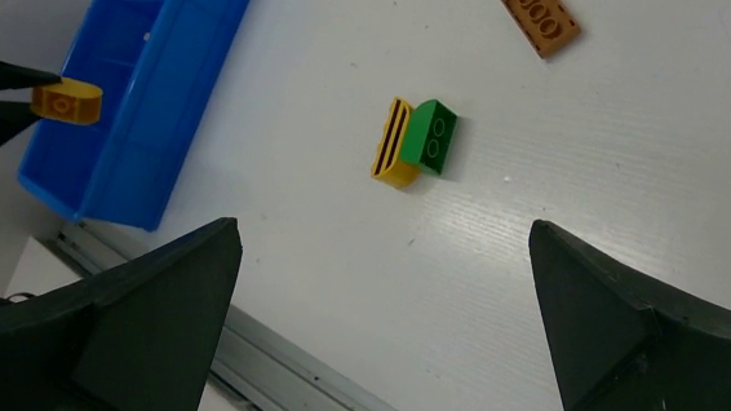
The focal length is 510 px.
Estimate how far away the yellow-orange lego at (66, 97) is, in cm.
52.2
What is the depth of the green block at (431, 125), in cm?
35.5
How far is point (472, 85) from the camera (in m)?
0.38
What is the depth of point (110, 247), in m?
0.61
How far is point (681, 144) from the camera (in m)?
0.29
